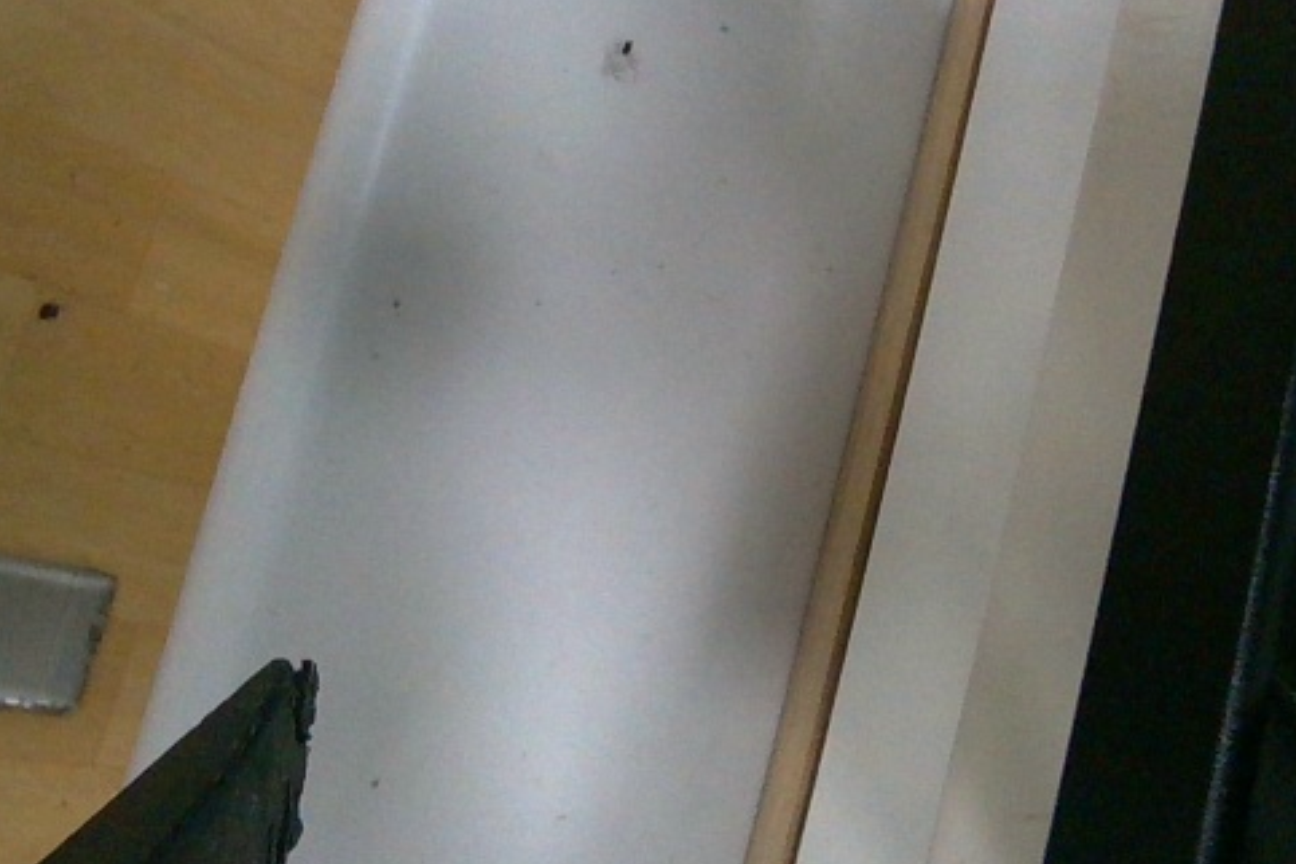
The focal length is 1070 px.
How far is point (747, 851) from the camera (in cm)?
28.5
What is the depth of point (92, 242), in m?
0.840
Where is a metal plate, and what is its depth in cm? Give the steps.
Pixel: (12, 629)
Opposite edges: (1, 707), (27, 562)
Apparent size = sqrt((27 - 1)^2 + (707 - 562)^2) = 147 px
Actual size: about 11.1 cm
Depth = focal length * actual size / apparent size = 1070 * 11.1 / 147 = 80.8 cm
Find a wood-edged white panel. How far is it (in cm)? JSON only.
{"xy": [964, 444], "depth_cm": 26.6}
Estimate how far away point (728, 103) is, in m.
0.287
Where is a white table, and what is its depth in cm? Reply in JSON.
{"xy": [564, 307], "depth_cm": 25.9}
